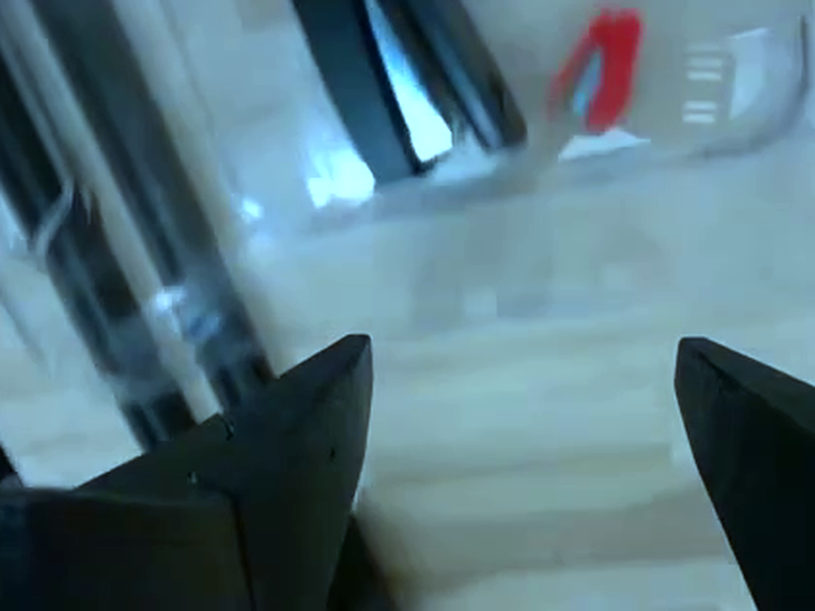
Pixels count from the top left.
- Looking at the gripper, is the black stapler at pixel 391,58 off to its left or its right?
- Left.
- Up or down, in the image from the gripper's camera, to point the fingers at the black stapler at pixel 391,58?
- Up.
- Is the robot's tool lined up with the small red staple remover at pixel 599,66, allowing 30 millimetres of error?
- Nope.
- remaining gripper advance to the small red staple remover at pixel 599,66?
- 122 millimetres.
